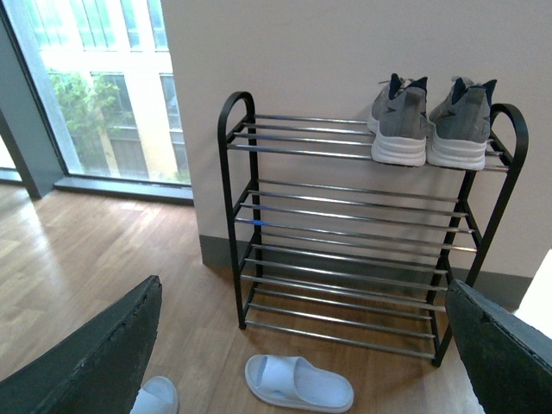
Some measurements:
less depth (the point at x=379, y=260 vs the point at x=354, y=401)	the point at x=354, y=401
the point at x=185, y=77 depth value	744 mm
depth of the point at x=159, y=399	732 mm
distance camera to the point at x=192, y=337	891 mm
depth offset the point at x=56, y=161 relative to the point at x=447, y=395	773 mm
